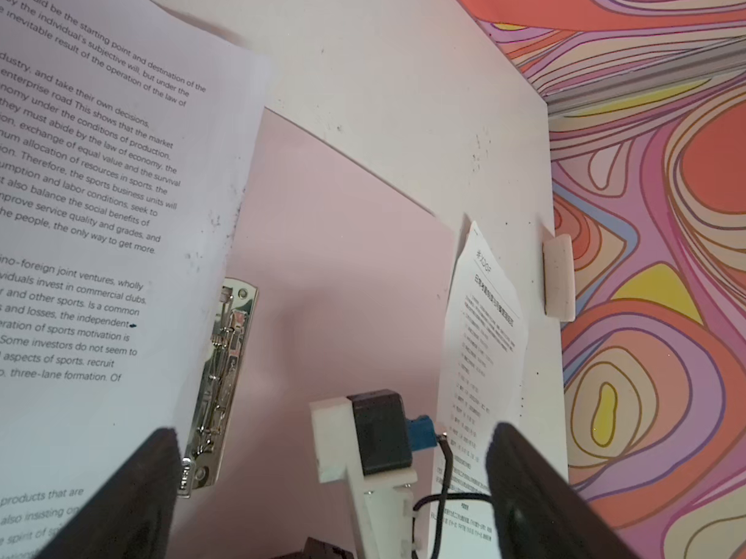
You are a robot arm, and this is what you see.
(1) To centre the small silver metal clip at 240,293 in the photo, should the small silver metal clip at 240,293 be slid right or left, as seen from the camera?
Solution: right
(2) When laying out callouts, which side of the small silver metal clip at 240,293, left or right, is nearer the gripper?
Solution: right
